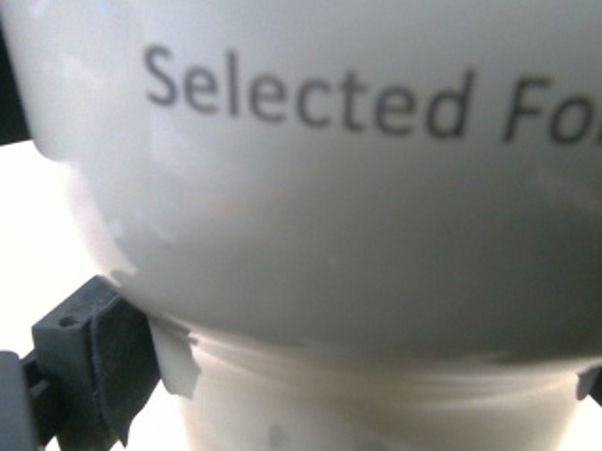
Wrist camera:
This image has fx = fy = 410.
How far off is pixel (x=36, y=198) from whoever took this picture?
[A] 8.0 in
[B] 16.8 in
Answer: B
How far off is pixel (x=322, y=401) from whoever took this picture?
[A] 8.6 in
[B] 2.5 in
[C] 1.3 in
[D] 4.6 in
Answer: B
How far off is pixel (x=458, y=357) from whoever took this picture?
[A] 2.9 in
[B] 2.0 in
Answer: B
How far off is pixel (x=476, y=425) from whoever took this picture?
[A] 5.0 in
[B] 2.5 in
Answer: B
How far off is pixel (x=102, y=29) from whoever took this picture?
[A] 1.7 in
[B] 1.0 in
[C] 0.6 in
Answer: A
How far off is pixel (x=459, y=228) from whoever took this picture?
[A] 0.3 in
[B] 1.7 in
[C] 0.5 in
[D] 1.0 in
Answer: B
